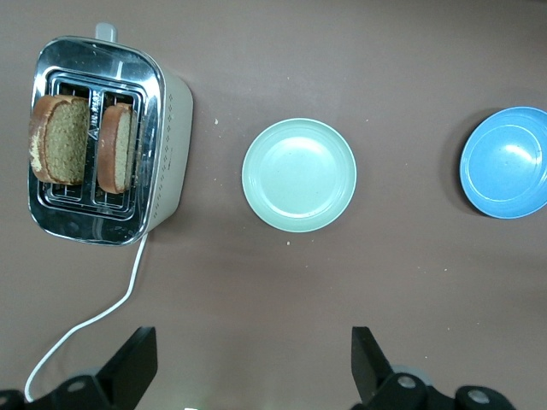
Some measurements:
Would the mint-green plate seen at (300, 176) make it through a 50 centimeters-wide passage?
yes
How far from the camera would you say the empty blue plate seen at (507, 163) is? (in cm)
60.0 centimeters
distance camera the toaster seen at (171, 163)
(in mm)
479 millimeters
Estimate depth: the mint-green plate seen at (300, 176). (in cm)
59.2 centimeters
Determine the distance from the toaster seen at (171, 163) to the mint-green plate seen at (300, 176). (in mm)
225 millimeters
